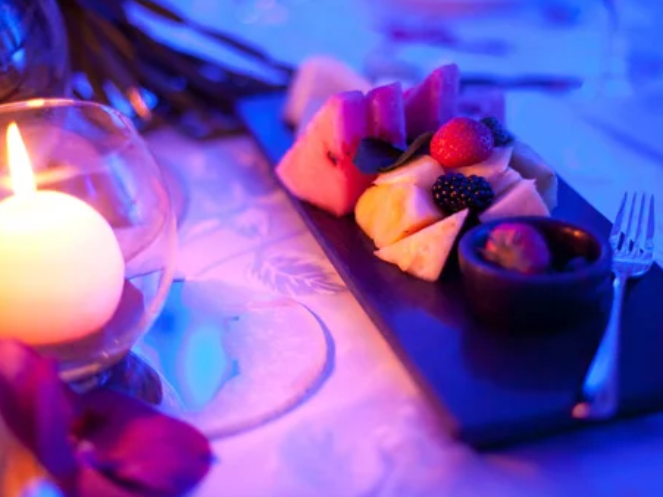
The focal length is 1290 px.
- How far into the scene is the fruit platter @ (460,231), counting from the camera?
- 64.6 centimetres
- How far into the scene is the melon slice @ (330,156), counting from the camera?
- 71.2 centimetres
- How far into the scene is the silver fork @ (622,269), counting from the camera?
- 61.5 centimetres
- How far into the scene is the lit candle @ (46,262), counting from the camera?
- 54.8 centimetres
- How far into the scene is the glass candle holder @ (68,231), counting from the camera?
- 55.1 centimetres
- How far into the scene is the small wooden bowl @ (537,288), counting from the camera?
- 55.7 centimetres
